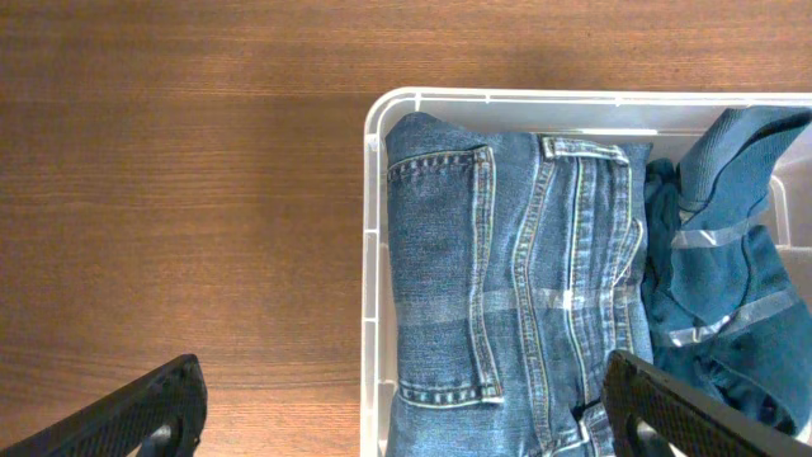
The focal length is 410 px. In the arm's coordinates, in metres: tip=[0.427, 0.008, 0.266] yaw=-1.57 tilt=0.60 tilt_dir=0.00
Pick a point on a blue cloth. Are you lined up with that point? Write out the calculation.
Blue cloth: at (720, 297)
Spot straight below the gripper: (407, 326)
Gap right in the image ≈ 0.218 m
Gap up in the image ≈ 0.016 m
Image right, in the arm's axes = (cos(yaw), sin(yaw)) = (cos(-1.57), sin(-1.57)) = (0.001, -1.000)
Image up, in the arm's axes = (-sin(yaw), cos(yaw)) = (1.000, 0.001)
Move = gap right × image right + gap up × image up = 0.218 × (0.001, -1.000) + 0.016 × (1.000, 0.001) = (0.016, -0.218) m
Target = tip + move = (0.427, 0.008) + (0.016, -0.218) = (0.443, -0.210) m
Length of the move = √(0.016² + (-0.218)²) = 0.219 m
Lined up (within 0.02 m)? 0.219 ≥ 0.02, so no
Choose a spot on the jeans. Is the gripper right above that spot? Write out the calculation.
Jeans: at (517, 217)
Spot straight below the gripper: (407, 326)
Gap right in the image ≈ 0.069 m
Gap up in the image ≈ 0.066 m
Image right, in the arm's axes = (cos(yaw), sin(yaw)) = (cos(-1.57), sin(-1.57)) = (0.001, -1.000)
Image up, in the arm's axes = (-sin(yaw), cos(yaw)) = (1.000, 0.001)
Move = gap right × image right + gap up × image up = 0.069 × (0.001, -1.000) + 0.066 × (1.000, 0.001) = (0.066, -0.069) m
Target = tip + move = (0.427, 0.008) + (0.066, -0.069) = (0.493, -0.061) m
Length of the move = √(0.066² + (-0.069)²) = 0.095 m
Lined up (within 0.02 m)? 0.095 ≥ 0.02, so no
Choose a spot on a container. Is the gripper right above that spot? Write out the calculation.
Container: at (664, 118)
Spot straight below the gripper: (407, 326)
Gap right in the image ≈ 0.171 m
Gap up in the image ≈ 0.135 m
Image right, in the arm's axes = (cos(yaw), sin(yaw)) = (cos(-1.57), sin(-1.57)) = (0.001, -1.000)
Image up, in the arm's axes = (-sin(yaw), cos(yaw)) = (1.000, 0.001)
Move = gap right × image right + gap up × image up = 0.171 × (0.001, -1.000) + 0.135 × (1.000, 0.001) = (0.135, -0.171) m
Target = tip + move = (0.427, 0.008) + (0.135, -0.171) = (0.562, -0.163) m
Length of the move = √(0.135² + (-0.171)²) = 0.218 m
Lined up (within 0.02 m)? 0.218 ≥ 0.02, so no
